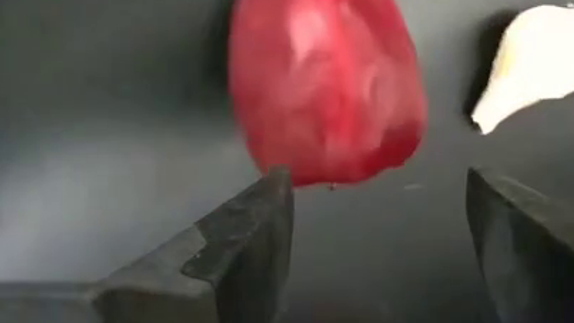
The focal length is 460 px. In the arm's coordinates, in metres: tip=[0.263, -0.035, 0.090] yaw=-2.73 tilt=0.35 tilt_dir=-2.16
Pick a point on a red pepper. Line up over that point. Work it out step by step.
Red pepper: at (325, 77)
Spot straight below the gripper: (342, 151)
Offset right in the picture: about -0.005 m
Offset up in the picture: about 0.023 m
Picture right, in the arm's axes = (cos(yaw), sin(yaw)) = (cos(-2.73), sin(-2.73)) = (-0.916, -0.400)
Picture up, in the arm's axes = (-sin(yaw), cos(yaw)) = (0.400, -0.916)
Move = offset right * picture right + offset up * picture up = -0.005 * (-0.916, -0.400) + 0.023 * (0.400, -0.916) = (0.014, -0.019) m
Target = tip + move = (0.263, -0.035) + (0.014, -0.019) = (0.277, -0.054) m
Distance to move = sqrt(0.014^2 + (-0.019)^2) = 0.024 m
Already lined up (within 0.02 m)? 0.024 >= 0.02, so no
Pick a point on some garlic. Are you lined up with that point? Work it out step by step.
Garlic: at (550, 57)
Spot straight below the gripper: (342, 151)
Offset right in the picture: about 0.100 m
Offset up in the picture: about 0.025 m
Picture right, in the arm's axes = (cos(yaw), sin(yaw)) = (cos(-2.73), sin(-2.73)) = (-0.916, -0.400)
Picture up, in the arm's axes = (-sin(yaw), cos(yaw)) = (0.400, -0.916)
Move = offset right * picture right + offset up * picture up = 0.100 * (-0.916, -0.400) + 0.025 * (0.400, -0.916) = (-0.082, -0.063) m
Target = tip + move = (0.263, -0.035) + (-0.082, -0.063) = (0.181, -0.098) m
Distance to move = sqrt((-0.082)^2 + (-0.063)^2) = 0.103 m
Lined up (within 0.02 m)? 0.103 >= 0.02, so no
